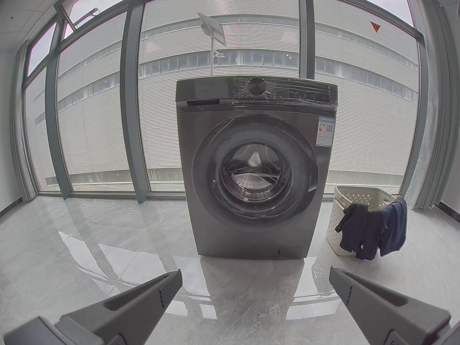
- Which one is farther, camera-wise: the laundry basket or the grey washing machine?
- the laundry basket
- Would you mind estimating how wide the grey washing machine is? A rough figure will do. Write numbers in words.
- fifty-eight centimetres
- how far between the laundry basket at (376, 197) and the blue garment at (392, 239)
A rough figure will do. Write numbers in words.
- thirty-two centimetres
